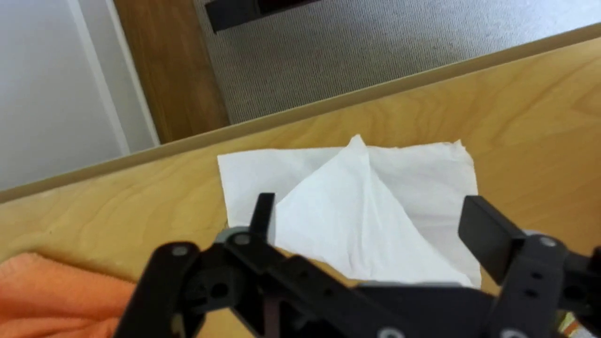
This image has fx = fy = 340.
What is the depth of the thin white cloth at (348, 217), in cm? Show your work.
True size ≈ 12.2 cm
Opposite edges: (346, 276), (353, 137)
Apparent size = √((353 − 346)² + (276 − 137)²) = 139 px
Distance from the camera = focal length × true size ÷ apparent size = 340 × 12.2 ÷ 139 = 29.8 cm
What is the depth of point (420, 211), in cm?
29.2
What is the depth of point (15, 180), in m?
0.562
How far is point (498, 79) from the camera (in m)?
0.273
